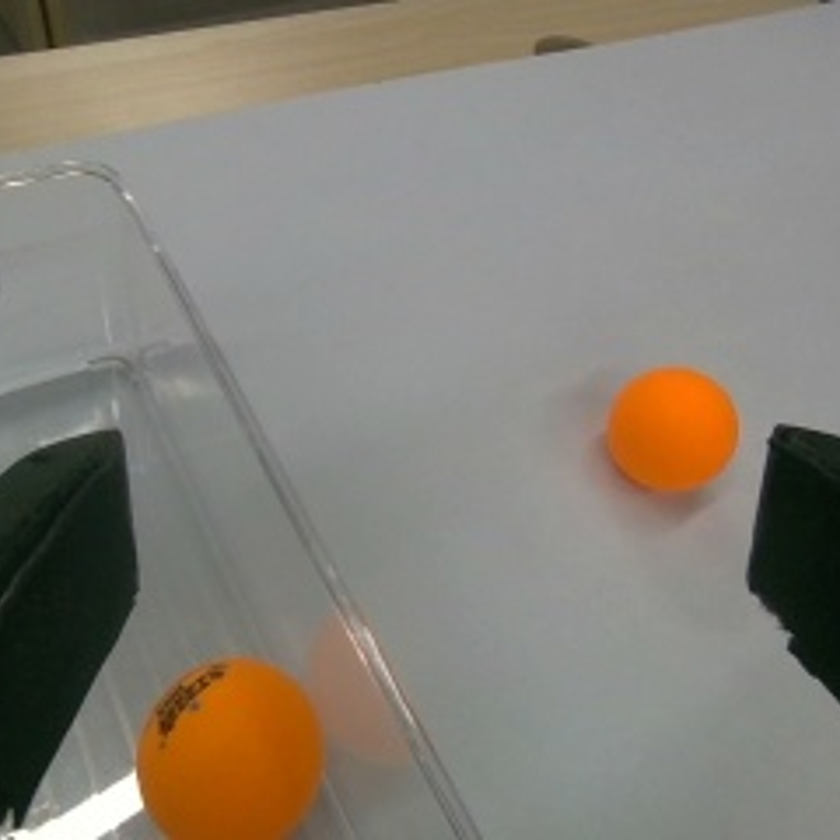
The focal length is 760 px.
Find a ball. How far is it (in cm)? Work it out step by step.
Location: (673, 428)
Opposite edges: (607, 428), (740, 428)
Apparent size = 740 - 607 = 133 px
Real size: about 3.9 cm
Distance from the camera = focal length * real size / apparent size = 760 * 3.9 / 133 = 22.3 cm
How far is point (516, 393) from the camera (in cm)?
27.1
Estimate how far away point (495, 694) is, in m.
0.21
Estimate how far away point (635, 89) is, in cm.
40.5
